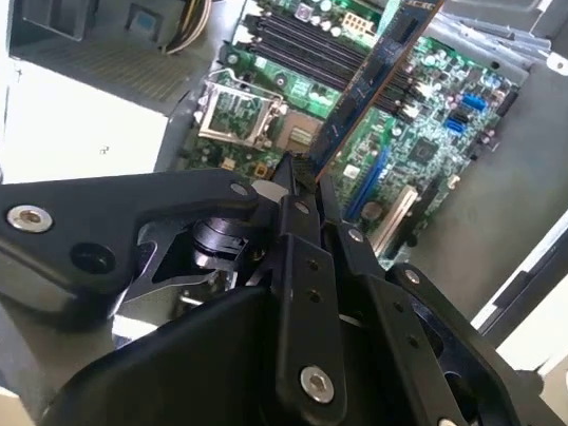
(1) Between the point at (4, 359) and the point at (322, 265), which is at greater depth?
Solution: The point at (322, 265)
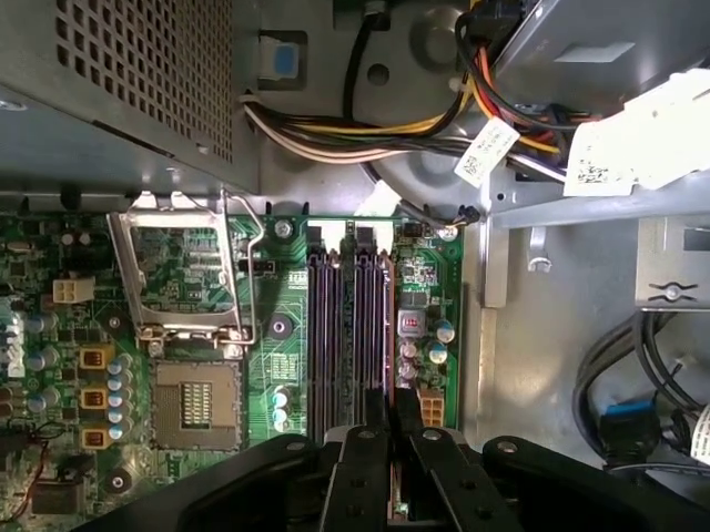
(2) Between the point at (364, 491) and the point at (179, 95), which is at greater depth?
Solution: The point at (179, 95)
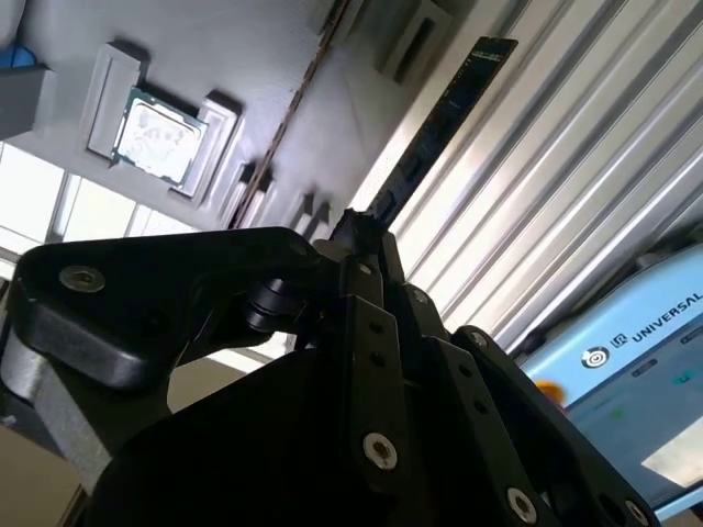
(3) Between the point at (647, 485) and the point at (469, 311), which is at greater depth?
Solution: The point at (647, 485)
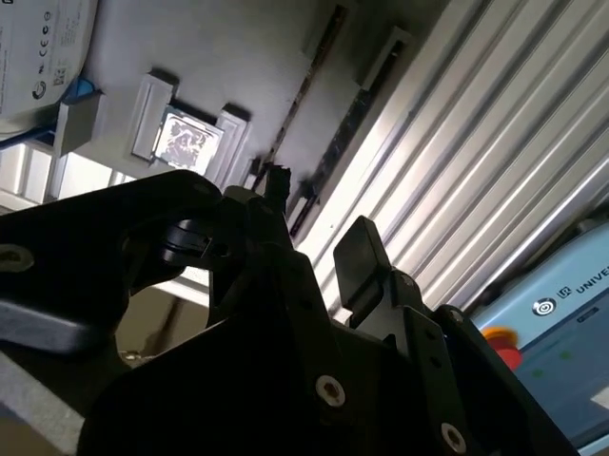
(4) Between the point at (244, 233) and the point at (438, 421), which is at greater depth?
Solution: The point at (244, 233)
